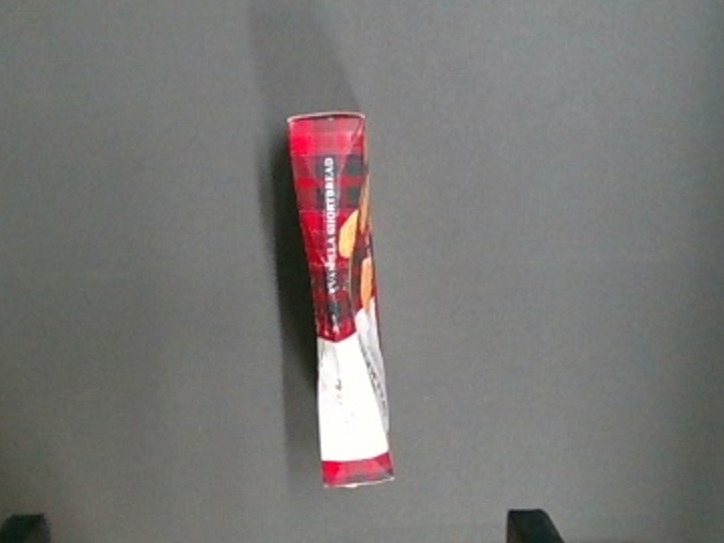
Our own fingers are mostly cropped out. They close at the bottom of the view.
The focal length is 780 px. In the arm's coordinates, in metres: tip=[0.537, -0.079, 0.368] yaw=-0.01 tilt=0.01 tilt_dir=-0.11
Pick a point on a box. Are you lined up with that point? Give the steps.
Box: pixel (345, 301)
Where the gripper would land: (302, 258)
Error right in the image ≈ 0.025 m
Error up in the image ≈ -0.008 m
Image right, in the arm's axes = (cos(yaw), sin(yaw)) = (cos(-0.01), sin(-0.01)) = (1.000, -0.010)
Image up, in the arm's axes = (-sin(yaw), cos(yaw)) = (0.010, 1.000)
Move = error right * image right + error up * image up = 0.025 * (1.000, -0.010) + (-0.008) * (0.010, 1.000) = (0.025, -0.008) m
Goal = tip + move = (0.537, -0.079) + (0.025, -0.008) = (0.562, -0.087) m
Length of the move = sqrt(0.025^2 + (-0.008)^2) = 0.026 m
Lined up (within 0.02 m)? 0.026 >= 0.02, so no
